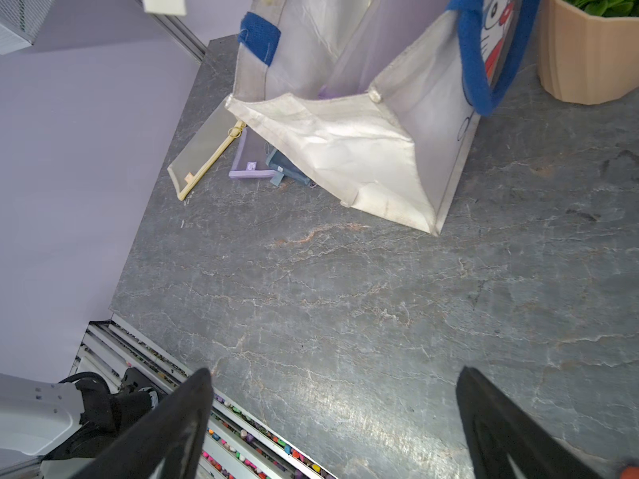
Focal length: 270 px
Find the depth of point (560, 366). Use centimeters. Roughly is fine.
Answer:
26 cm
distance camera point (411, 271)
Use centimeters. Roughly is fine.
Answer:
35 cm
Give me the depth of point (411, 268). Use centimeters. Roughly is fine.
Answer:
35 cm
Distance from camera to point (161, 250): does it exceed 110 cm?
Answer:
no
